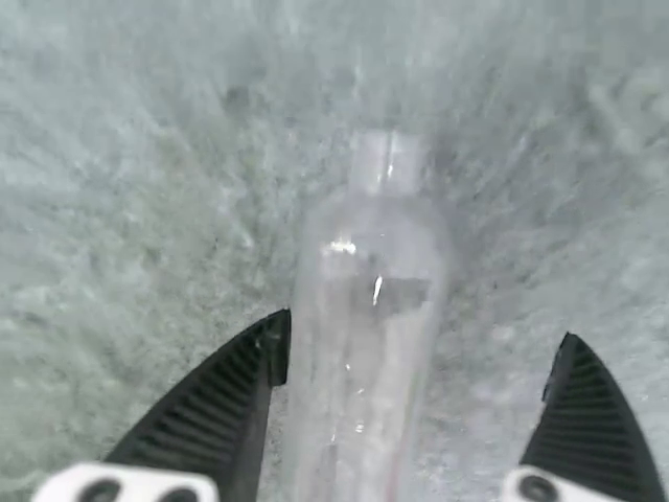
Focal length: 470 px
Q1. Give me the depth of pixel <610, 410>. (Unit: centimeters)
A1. Around 9.2 centimeters

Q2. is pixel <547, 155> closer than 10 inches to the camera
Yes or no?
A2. Yes

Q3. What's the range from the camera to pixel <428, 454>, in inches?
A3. Around 7.0 inches

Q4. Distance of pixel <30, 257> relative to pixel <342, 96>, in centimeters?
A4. Around 10.6 centimeters

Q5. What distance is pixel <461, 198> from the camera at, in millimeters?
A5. Around 150 millimeters

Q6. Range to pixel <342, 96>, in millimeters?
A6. Around 137 millimeters

